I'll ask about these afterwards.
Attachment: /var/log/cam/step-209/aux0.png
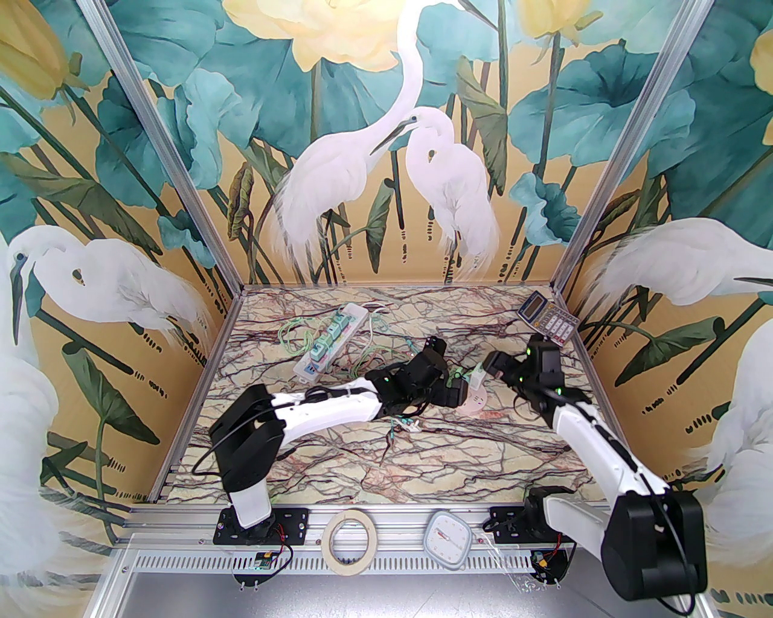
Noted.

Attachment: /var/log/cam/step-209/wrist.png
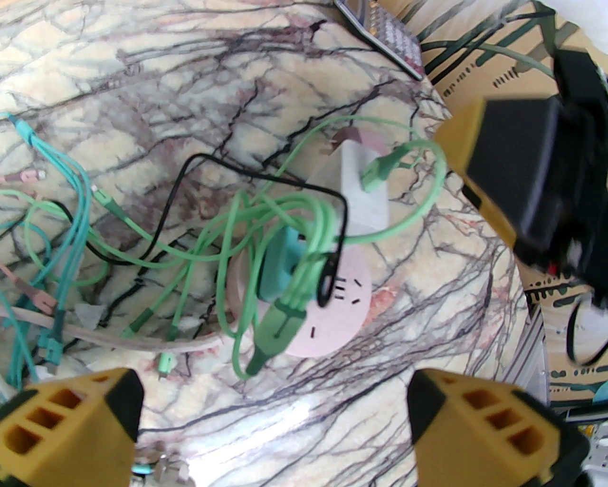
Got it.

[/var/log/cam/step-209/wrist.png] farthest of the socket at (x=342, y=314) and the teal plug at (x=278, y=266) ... socket
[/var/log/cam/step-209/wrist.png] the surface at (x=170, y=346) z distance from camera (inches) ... 7.0
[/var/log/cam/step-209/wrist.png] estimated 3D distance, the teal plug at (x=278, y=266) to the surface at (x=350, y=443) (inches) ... 7.0
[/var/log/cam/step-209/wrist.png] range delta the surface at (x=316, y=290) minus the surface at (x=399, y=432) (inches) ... -4.6
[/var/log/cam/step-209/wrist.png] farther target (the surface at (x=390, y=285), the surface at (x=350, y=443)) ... surface at (x=390, y=285)
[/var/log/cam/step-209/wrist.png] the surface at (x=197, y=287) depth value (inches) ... 8.2
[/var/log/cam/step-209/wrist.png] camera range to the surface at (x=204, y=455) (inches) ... 6.9
